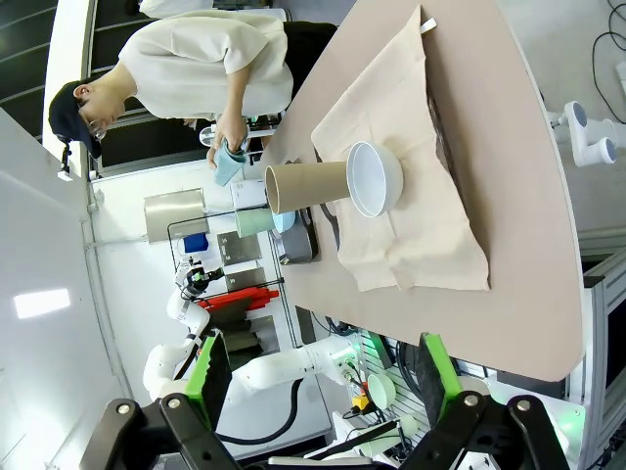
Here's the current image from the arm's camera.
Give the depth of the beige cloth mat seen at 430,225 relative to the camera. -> The camera is 0.460 meters from the beige cloth mat seen at 430,225.
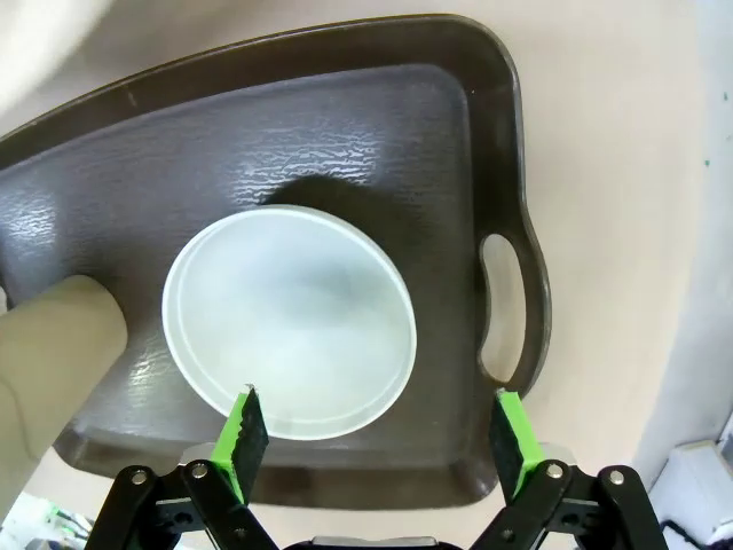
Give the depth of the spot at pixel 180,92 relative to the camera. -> The camera is 0.177 meters from the spot at pixel 180,92.
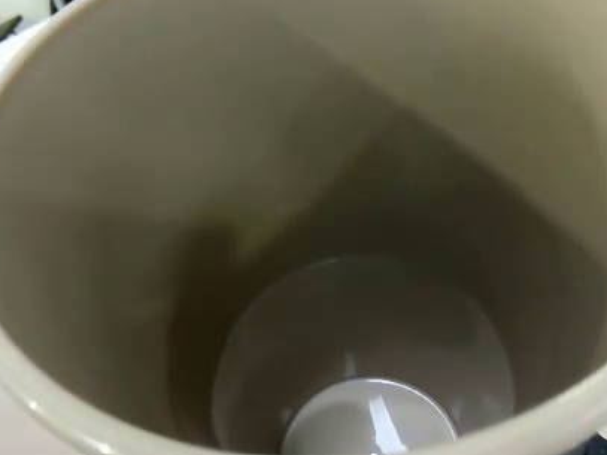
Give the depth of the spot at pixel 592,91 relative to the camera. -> The camera is 0.083 meters from the spot at pixel 592,91.
